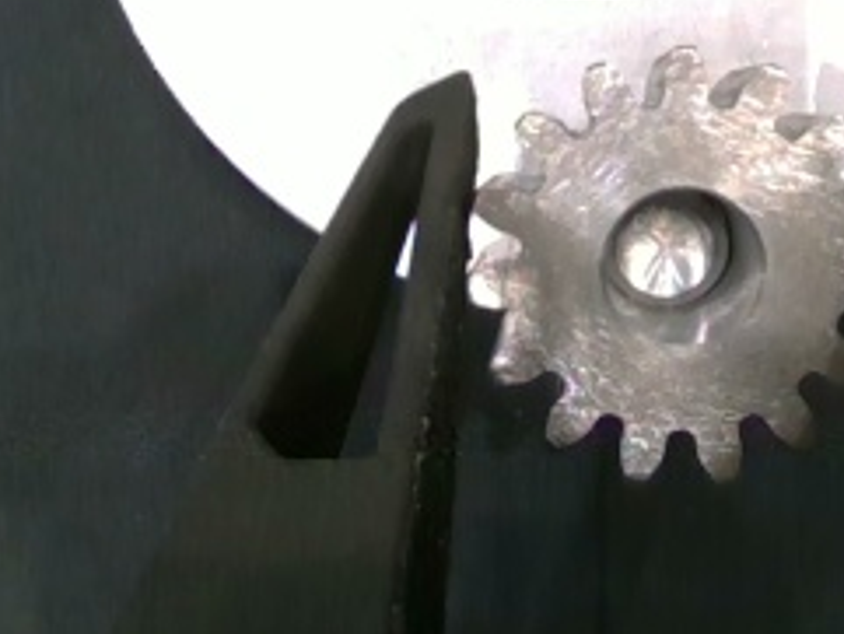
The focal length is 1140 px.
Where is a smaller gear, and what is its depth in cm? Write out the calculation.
Pixel: (674, 278)
Opposite edges: (682, 50), (682, 429)
Size in pixels = 429 − 50 = 379 px
Actual size ≈ 3.6 cm
Distance from the camera = focal length × actual size / size in pixels = 1140 × 3.6 / 379 = 10.8 cm
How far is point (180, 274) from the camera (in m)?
0.17
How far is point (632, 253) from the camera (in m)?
0.11
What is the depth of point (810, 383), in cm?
16.1
